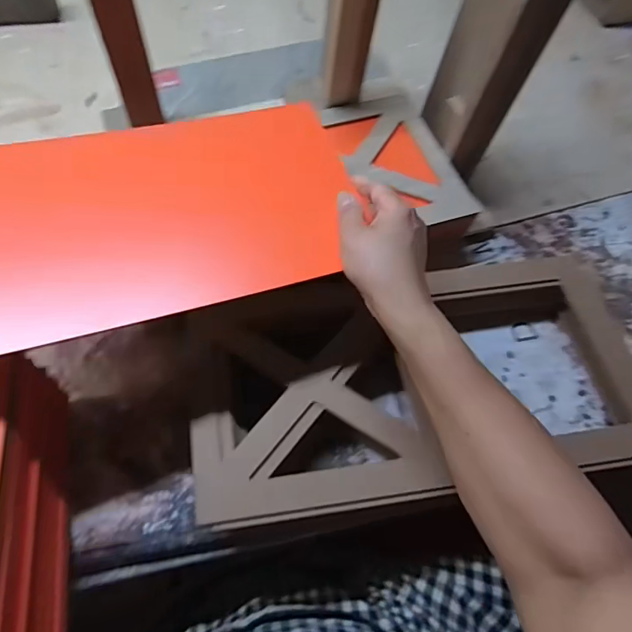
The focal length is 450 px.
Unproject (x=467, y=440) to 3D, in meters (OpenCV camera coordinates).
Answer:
(0.094, 0.077, 0.320)

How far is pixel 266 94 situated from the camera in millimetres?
632

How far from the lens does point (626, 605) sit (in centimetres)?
27.5

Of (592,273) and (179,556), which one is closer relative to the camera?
(179,556)

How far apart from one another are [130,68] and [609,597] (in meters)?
0.528

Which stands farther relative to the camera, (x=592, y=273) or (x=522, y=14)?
(x=592, y=273)

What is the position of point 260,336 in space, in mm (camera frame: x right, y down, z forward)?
(-57, 16, 432)

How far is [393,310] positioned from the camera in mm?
329

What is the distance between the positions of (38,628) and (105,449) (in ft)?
0.445

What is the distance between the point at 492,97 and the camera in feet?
1.477

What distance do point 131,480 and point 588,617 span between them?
345 mm

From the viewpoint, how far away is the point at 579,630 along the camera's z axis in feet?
0.929

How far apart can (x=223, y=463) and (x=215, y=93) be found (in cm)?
50.5

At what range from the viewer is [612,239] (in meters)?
0.594

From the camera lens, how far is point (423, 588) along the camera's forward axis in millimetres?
470

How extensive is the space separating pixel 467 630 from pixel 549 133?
616 millimetres

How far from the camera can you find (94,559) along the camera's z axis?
391 millimetres

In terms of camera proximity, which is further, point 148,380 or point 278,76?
point 278,76

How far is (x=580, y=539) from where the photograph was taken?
29.6 centimetres

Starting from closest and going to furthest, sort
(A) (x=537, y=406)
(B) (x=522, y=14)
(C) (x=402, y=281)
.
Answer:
(C) (x=402, y=281) → (B) (x=522, y=14) → (A) (x=537, y=406)

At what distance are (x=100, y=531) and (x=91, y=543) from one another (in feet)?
0.034

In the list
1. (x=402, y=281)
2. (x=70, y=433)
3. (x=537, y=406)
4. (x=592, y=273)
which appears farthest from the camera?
(x=592, y=273)

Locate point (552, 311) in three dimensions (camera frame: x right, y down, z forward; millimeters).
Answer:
(251, -11, 530)
